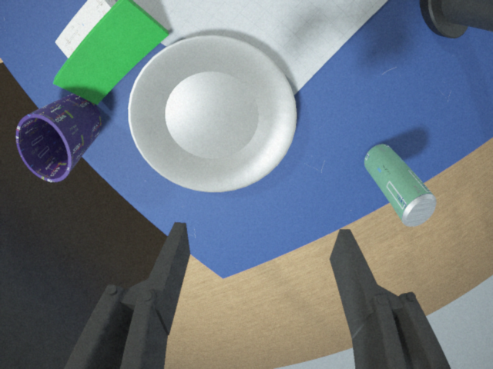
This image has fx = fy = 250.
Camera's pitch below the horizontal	54 degrees
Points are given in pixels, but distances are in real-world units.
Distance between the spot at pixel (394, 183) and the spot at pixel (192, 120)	27.4 centimeters
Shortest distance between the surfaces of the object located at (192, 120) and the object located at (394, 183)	12.9 centimeters
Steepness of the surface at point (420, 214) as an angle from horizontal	0 degrees
